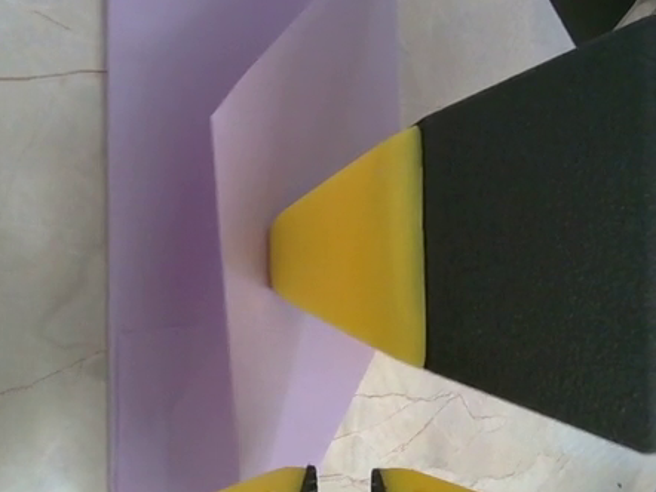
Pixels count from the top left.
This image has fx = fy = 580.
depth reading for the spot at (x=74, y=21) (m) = 0.112
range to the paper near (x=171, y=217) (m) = 0.126
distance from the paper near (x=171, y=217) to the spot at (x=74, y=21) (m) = 0.041
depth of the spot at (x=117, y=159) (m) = 0.117
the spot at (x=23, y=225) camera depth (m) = 0.104
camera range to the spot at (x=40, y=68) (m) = 0.107
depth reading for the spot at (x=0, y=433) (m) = 0.100
